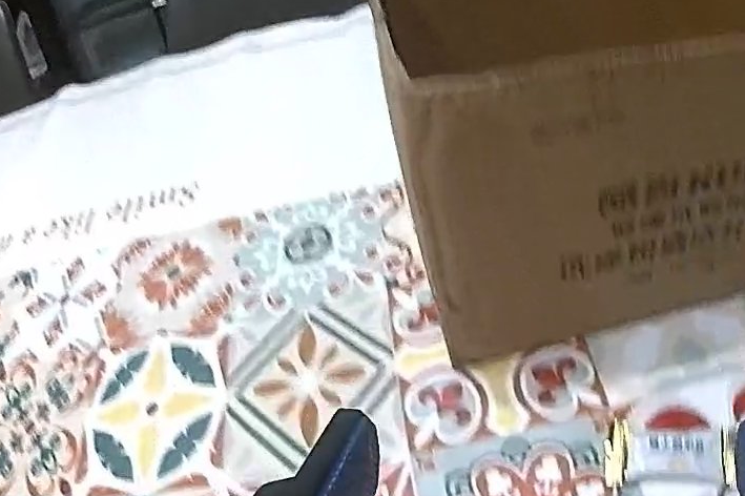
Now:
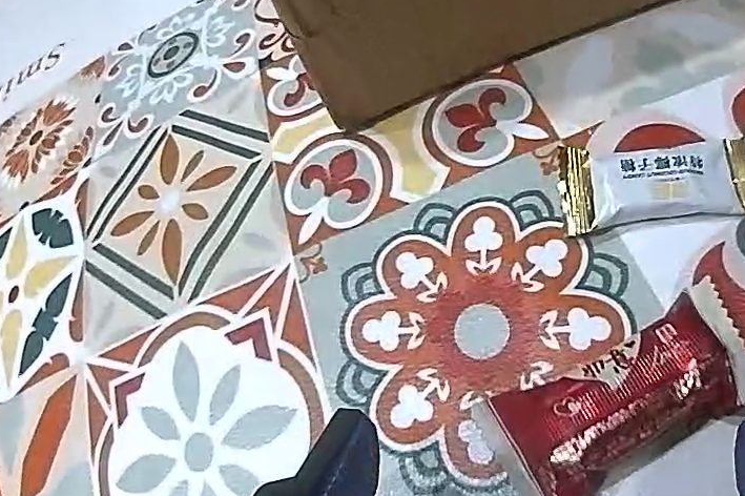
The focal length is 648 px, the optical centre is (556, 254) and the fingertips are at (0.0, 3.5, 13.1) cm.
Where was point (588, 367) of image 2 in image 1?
out of view
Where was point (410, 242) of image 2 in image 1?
[497, 464]
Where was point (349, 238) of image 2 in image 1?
[453, 451]
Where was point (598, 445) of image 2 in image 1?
out of view
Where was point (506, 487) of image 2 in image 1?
out of view
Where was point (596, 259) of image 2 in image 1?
out of view
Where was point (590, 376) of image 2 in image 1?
out of view
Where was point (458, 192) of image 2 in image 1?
[535, 435]
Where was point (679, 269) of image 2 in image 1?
out of view
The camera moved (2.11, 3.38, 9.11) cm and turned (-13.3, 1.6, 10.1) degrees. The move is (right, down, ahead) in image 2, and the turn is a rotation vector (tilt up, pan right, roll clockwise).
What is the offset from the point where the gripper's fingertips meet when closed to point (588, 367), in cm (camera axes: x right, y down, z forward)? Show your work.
Same point in image 1: out of view, so can't triangulate
Depth by eye ~ 14.3 cm
Right of the camera = (x - centre x) * depth / focal length = (588 - 556) * 14.3 / 648 = 0.7 cm
Down from the camera = (y - centre y) * depth / focal length = (367 - 254) * 14.3 / 648 = 2.5 cm
From the fingertips = (right, down, depth) - fingertips = (0.7, 2.5, 14.3) - (0.0, 3.5, 13.1) = (0.7, -1.0, 1.2) cm
Is that point where the fingertips would close? maybe
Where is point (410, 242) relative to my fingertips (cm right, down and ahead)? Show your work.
Same point in image 1: (497, 464)
Lens distortion: small
With the camera's turn undone = (497, 464) rotated by (13.3, -1.6, -10.1) degrees = (505, 316)
Disparity in x = 505 - 410 = 95 px
Pixels from centre = 505 - 556 = -51 px
Depth = (focal length * move right - pixels from centre * move ahead) / disparity = (648 * 2.11 - (-51) * 9.11) / 95 = (1367.28 - (-464.61)) / 95 = 1831.89 / 95 = 19.3 cm
Right of the camera = (x - centre x) * depth / focal length = (410 - 556) * 19.3 / 648 = -4.3 cm
Down from the camera = (y - centre y) * depth / focal length = (242 - 254) * 19.3 / 648 = -0.4 cm
From the fingertips = (right, down, depth) - fingertips = (-4.3, -0.4, 19.3) - (0.0, 3.5, 13.1) = (-4.3, -3.9, 6.2) cm
Is that point where the fingertips would close? no
